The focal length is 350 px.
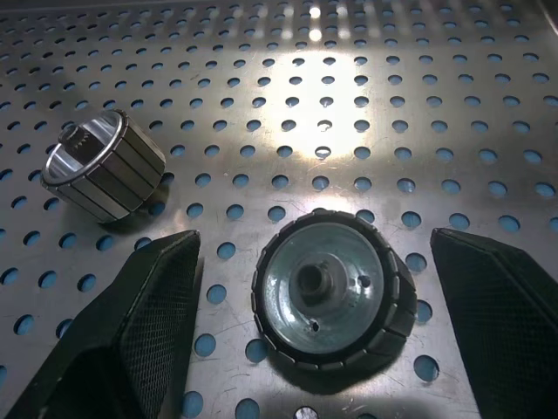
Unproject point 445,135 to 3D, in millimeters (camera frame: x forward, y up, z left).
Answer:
(130, 29, -64)

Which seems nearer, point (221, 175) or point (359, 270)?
point (359, 270)

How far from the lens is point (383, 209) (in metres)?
0.115

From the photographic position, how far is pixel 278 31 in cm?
18.5

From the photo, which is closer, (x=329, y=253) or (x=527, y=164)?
(x=329, y=253)

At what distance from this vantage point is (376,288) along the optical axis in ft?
0.260

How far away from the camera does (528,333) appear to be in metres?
0.063

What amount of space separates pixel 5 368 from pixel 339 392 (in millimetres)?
98

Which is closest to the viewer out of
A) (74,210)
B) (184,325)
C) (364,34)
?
(184,325)

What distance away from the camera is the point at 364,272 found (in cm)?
8.2

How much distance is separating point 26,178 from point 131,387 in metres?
0.125

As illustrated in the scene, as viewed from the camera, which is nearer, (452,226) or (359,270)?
(359,270)

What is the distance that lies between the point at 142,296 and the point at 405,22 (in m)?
0.183

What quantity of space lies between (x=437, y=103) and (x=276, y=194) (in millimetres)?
79

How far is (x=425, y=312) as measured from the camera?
0.095 meters

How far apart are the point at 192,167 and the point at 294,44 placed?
0.296 ft

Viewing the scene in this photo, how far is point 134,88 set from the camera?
0.171 m

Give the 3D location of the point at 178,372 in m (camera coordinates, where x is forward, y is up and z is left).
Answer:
(0.092, -0.044, 0.027)

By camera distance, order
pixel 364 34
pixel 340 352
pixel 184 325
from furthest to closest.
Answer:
pixel 364 34 > pixel 184 325 > pixel 340 352

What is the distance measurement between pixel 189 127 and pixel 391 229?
96 mm

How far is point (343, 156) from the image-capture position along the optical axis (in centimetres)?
13.0

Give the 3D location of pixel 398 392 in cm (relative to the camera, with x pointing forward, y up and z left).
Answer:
(8.5, -4.6, -3.0)

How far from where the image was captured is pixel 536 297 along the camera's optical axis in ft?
0.207
